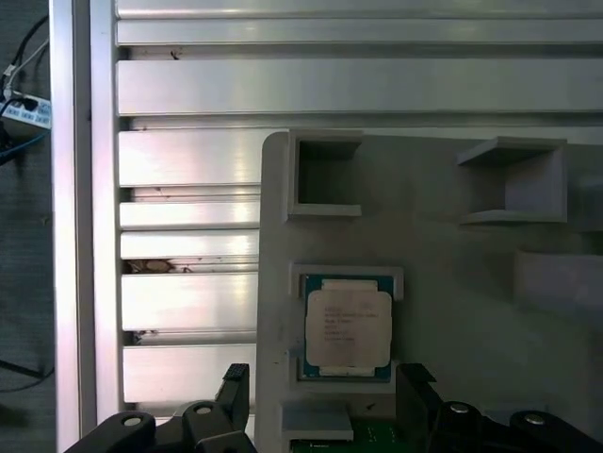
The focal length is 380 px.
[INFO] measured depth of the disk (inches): not found
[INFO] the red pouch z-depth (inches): not in frame
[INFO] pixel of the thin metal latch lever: no thin metal latch lever in view
